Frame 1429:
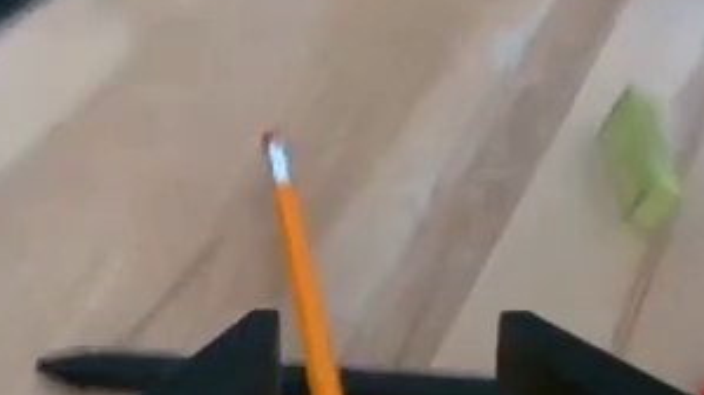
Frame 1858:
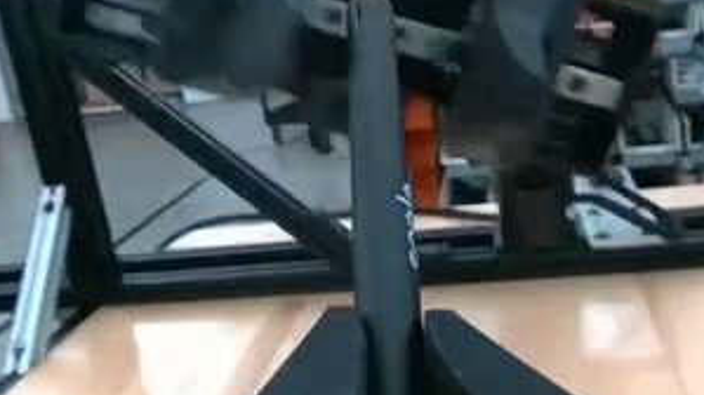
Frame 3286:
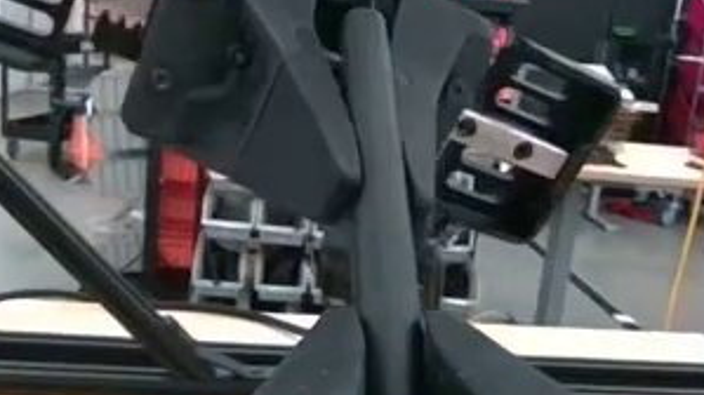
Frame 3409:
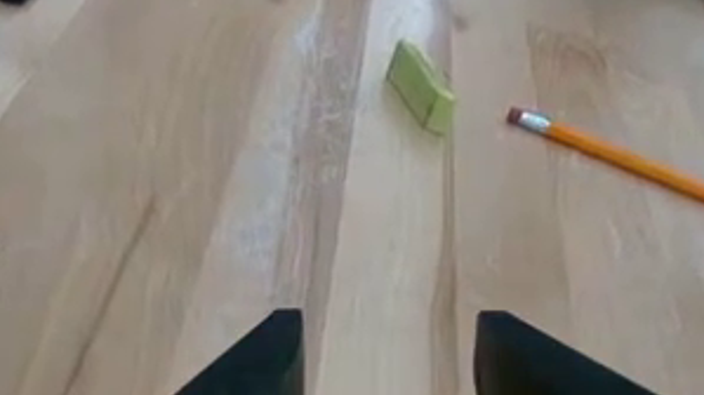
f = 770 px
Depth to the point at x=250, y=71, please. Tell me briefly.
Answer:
35.7 cm from the camera.
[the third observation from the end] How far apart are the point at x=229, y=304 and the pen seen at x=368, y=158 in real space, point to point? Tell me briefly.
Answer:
I'd say 48.5 cm.
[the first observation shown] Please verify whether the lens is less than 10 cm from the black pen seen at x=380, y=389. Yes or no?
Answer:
no
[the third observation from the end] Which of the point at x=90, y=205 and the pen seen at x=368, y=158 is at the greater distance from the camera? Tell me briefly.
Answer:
The point at x=90, y=205 sits farther back.
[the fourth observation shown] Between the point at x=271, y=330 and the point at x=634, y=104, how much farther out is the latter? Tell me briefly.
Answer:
About 32.5 cm further away.
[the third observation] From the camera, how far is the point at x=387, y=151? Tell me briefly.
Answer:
13.0 cm, roughly.
